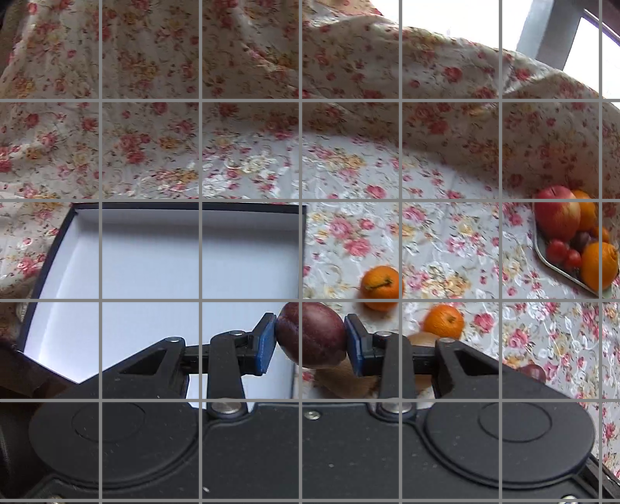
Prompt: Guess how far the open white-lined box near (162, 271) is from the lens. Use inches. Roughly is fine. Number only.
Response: 11

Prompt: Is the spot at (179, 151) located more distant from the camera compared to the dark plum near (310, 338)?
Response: Yes

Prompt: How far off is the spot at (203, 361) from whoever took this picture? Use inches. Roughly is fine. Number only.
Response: 4

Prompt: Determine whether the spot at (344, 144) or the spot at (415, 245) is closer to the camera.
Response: spot at (415, 245)

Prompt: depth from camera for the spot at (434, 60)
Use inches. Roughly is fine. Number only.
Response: 13

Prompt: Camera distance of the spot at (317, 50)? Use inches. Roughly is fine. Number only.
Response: 14

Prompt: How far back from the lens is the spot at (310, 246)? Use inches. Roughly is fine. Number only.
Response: 12

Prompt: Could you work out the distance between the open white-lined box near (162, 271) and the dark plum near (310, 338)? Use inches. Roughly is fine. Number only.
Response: 9

